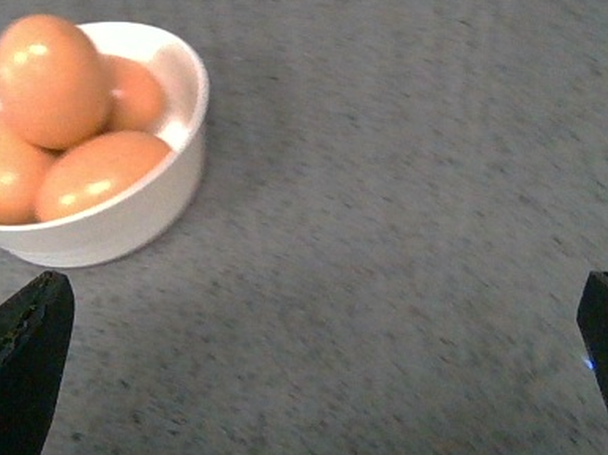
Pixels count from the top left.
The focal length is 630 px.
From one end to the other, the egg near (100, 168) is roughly 5.1 cm.
